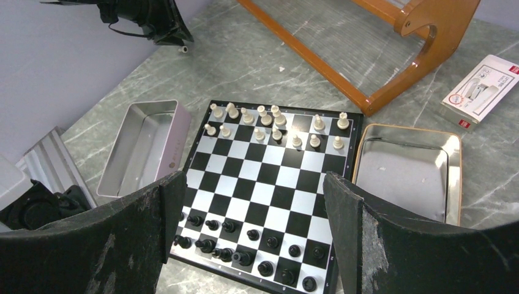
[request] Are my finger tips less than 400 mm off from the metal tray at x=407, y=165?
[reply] yes
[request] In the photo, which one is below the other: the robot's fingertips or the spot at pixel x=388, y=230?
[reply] In the photo, the spot at pixel x=388, y=230 is below the robot's fingertips.
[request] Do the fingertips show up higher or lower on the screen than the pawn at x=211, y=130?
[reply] In the image, the fingertips appear lower than the pawn at x=211, y=130.
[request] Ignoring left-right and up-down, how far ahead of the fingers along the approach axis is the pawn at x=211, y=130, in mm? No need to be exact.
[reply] I'd say 247 mm.
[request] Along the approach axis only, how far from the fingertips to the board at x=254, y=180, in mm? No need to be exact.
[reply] 145 mm.
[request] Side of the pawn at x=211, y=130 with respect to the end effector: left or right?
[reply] For the pawn at x=211, y=130, it's left.
